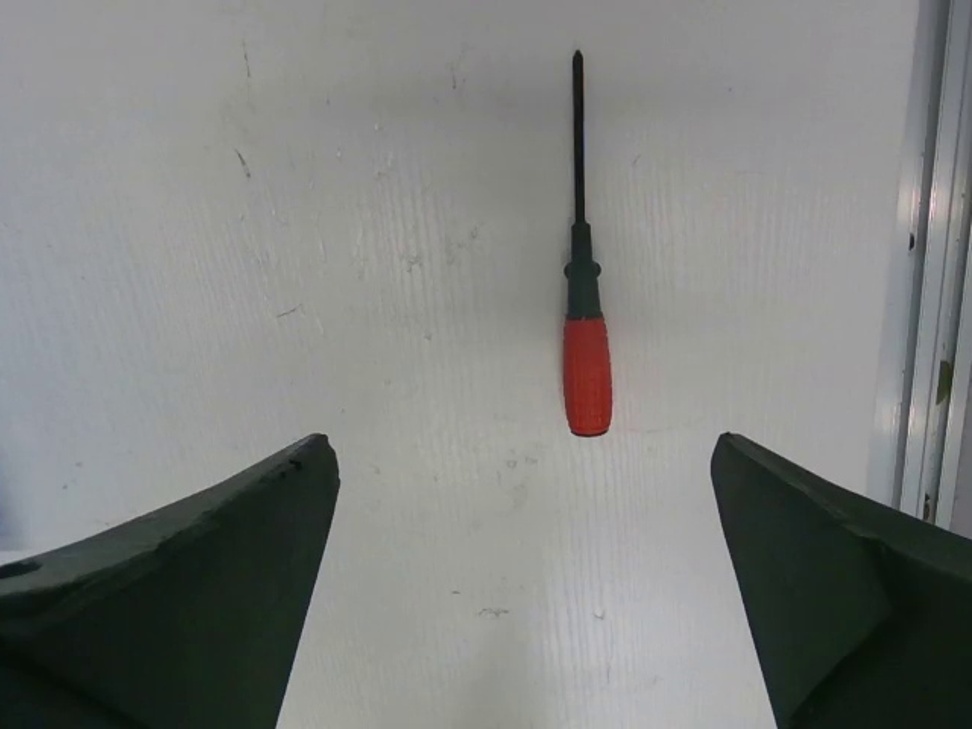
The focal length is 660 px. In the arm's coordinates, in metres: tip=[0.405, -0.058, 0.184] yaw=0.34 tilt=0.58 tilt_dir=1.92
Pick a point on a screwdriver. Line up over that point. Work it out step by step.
Screwdriver: pixel (583, 274)
Spot straight below the gripper: (529, 296)
Error right in the image ≈ 0.024 m
Error up in the image ≈ 0.013 m
Image right, in the arm's axes = (cos(yaw), sin(yaw)) = (cos(0.34), sin(0.34)) = (0.943, 0.333)
Image up, in the arm's axes = (-sin(yaw), cos(yaw)) = (-0.333, 0.943)
Move = error right × image right + error up × image up = 0.024 × (0.943, 0.333) + 0.013 × (-0.333, 0.943) = (0.018, 0.020) m
Target = tip + move = (0.405, -0.058) + (0.018, 0.020) = (0.423, -0.038) m
Distance to move = √(0.018² + 0.020²) = 0.027 m
Lined up to begin with (within 0.02 m)? 0.027 ≥ 0.02, so no
